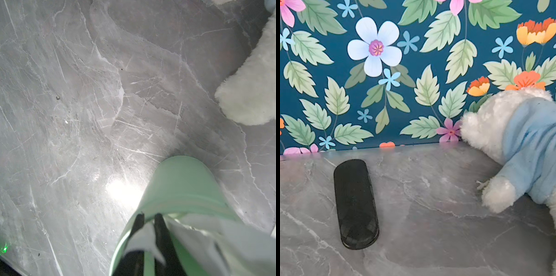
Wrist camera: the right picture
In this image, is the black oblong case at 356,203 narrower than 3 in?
yes
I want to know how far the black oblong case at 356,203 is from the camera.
429 mm
